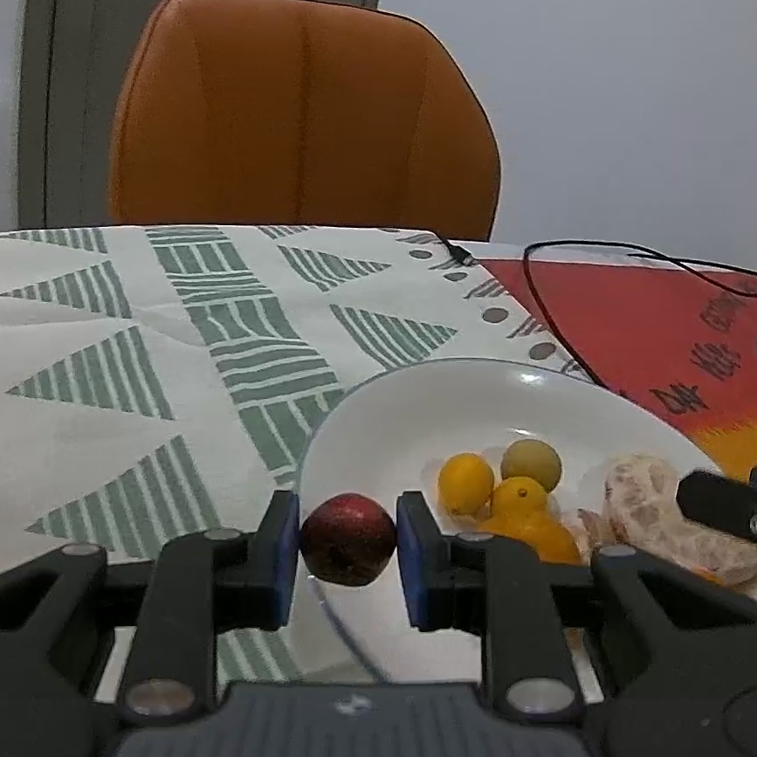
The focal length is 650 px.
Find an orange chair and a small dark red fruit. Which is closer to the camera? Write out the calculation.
Orange chair: at (301, 119), depth ≈ 70.9 cm
Small dark red fruit: at (348, 538), depth ≈ 12.6 cm
Depths: 12.6 < 70.9
Answer: small dark red fruit
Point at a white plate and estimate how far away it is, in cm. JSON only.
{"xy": [384, 407], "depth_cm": 26.8}
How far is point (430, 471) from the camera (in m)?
0.271
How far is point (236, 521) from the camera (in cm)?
24.0
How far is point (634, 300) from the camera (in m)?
0.522
